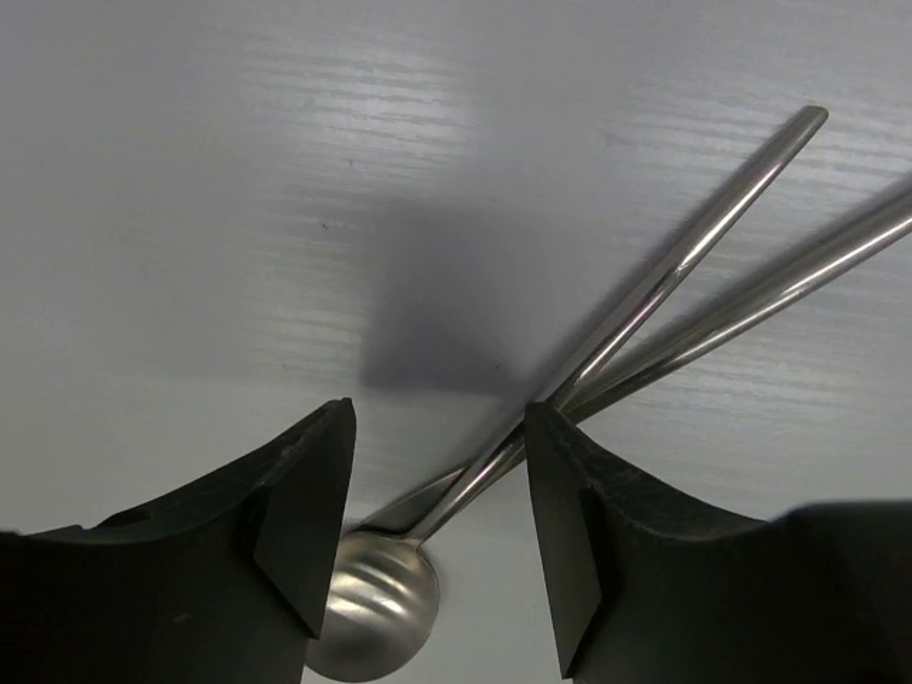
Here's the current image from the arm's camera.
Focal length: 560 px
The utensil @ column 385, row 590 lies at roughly 17.9 cm from the camera.
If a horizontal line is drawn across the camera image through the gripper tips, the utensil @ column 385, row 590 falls below it.
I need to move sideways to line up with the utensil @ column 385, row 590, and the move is 1.8 cm to the left.
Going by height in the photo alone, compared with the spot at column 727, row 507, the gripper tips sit higher.
